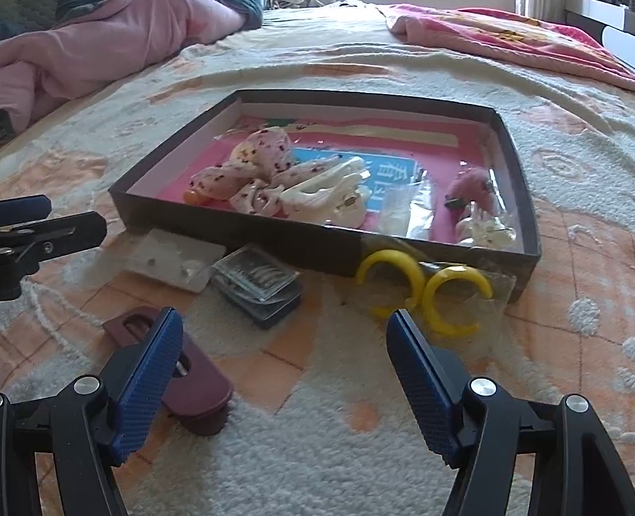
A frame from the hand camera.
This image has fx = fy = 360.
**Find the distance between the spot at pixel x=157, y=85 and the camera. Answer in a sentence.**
Measured from the camera, the spot at pixel x=157, y=85 is 60.1 cm away.

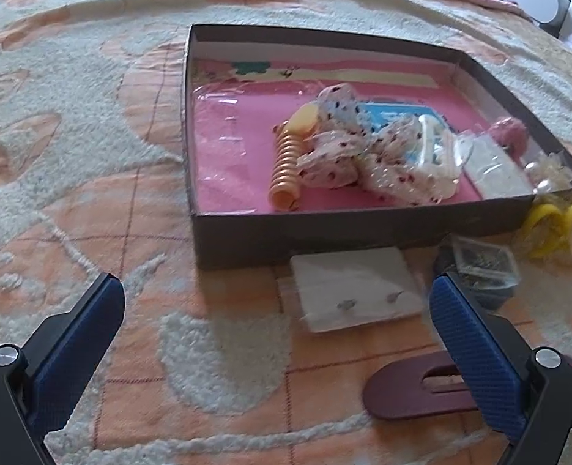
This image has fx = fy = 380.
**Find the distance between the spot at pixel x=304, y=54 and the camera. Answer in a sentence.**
Measured from the camera, the spot at pixel x=304, y=54 is 33.2 cm away.

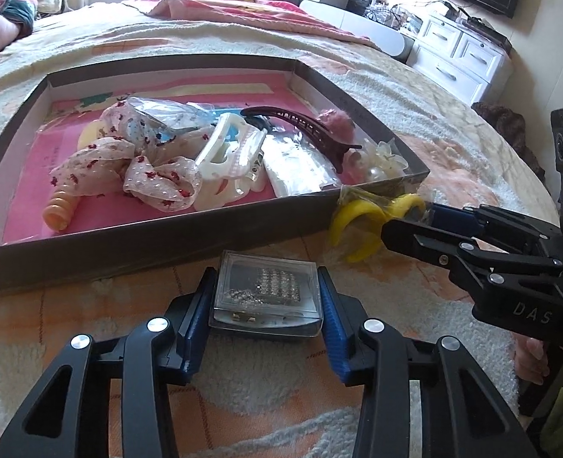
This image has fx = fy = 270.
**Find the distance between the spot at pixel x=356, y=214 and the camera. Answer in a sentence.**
Measured from the camera, the spot at pixel x=356, y=214 is 13.5 cm away.

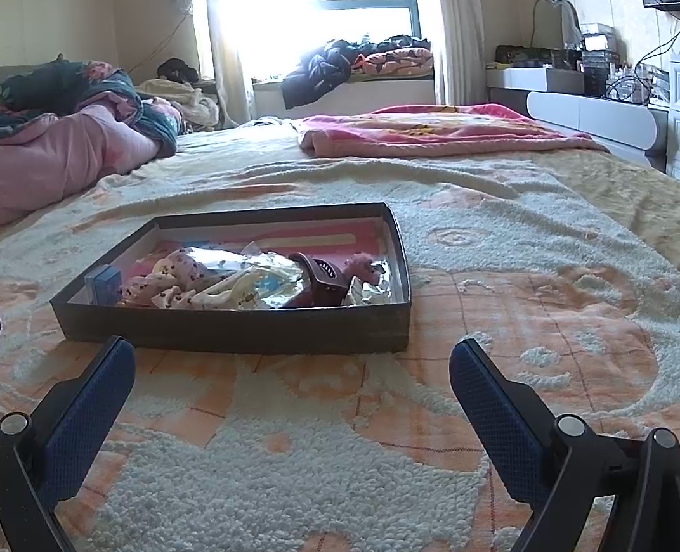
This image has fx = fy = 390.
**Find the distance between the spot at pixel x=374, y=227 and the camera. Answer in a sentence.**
Measured from the camera, the spot at pixel x=374, y=227 is 45.8 cm away.

